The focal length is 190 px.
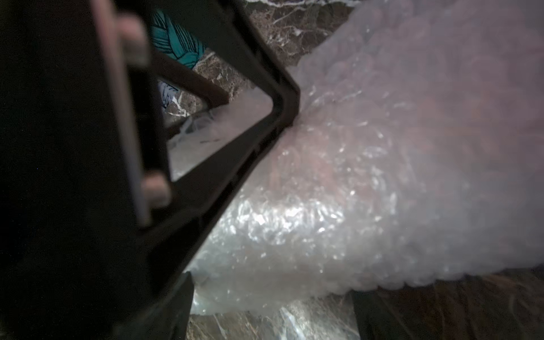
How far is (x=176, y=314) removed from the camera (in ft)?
0.26

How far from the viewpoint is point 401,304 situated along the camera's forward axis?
0.10 meters

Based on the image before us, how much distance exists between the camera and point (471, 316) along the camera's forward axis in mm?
92

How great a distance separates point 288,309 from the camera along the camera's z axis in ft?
0.44

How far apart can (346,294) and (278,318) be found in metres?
0.05

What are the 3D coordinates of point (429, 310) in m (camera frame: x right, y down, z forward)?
(0.084, 0.067, 0.099)

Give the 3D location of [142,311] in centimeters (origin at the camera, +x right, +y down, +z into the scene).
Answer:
(-2.8, 2.8, 4.2)

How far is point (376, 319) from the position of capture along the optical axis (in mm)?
75

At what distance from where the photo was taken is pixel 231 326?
0.15 m

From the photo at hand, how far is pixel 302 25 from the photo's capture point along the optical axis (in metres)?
0.20

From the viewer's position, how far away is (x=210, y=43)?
0.198 ft

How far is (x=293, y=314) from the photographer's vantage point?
0.13 m

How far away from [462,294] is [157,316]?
0.14 meters

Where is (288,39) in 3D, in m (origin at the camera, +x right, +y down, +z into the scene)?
(0.021, -0.137, 0.207)

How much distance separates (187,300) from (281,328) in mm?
77

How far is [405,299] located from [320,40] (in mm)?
206
